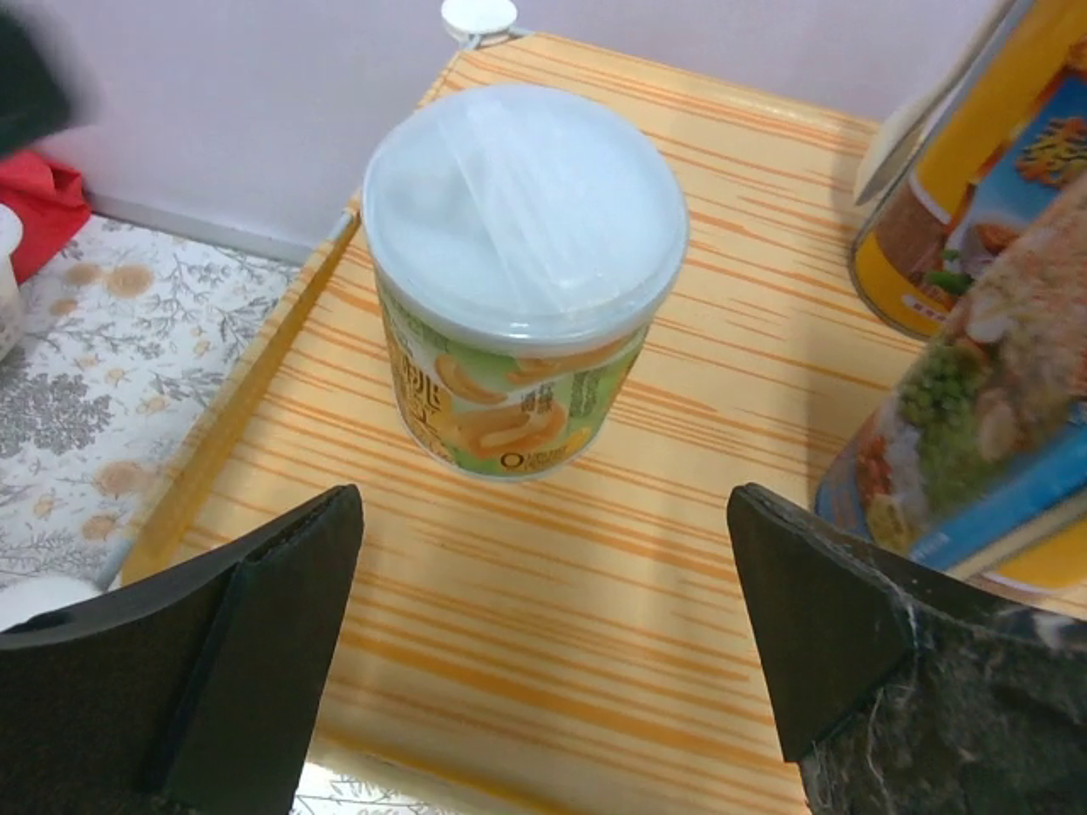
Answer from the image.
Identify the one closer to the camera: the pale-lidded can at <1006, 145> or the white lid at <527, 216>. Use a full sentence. Of the two, the pale-lidded can at <1006, 145> and the white lid at <527, 216>, the one nearest the camera is the white lid.
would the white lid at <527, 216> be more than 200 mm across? no
